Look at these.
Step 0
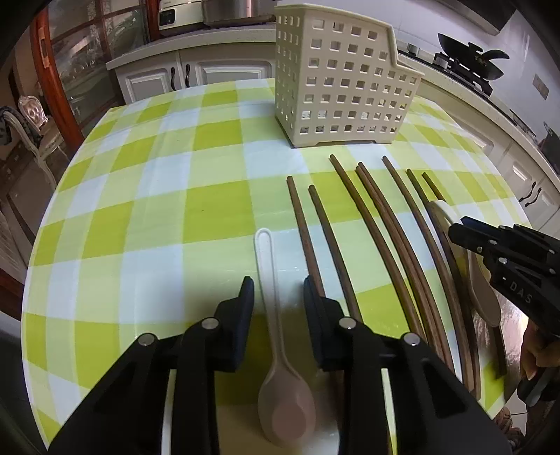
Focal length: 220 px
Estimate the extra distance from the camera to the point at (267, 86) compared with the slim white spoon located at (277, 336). 0.197 m
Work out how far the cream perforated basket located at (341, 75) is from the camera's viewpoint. 0.149 m
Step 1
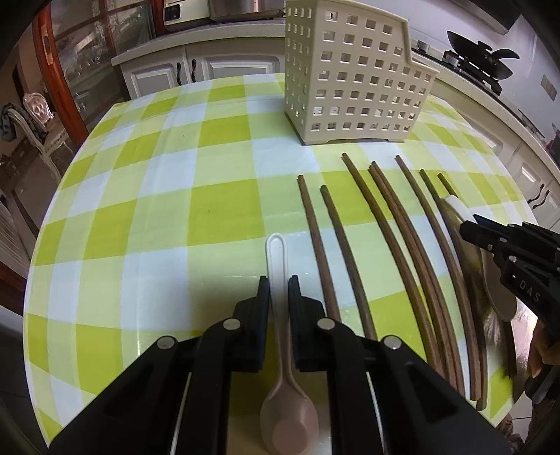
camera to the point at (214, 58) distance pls 0.490 m
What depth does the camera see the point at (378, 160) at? 0.199 m
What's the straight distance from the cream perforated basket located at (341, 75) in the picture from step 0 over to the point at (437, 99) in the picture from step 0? 0.497 m
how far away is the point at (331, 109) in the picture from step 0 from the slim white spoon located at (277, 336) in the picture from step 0 0.198 m
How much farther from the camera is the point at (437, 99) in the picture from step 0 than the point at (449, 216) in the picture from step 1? 0.222 m
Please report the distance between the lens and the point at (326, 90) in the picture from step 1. 0.151 m
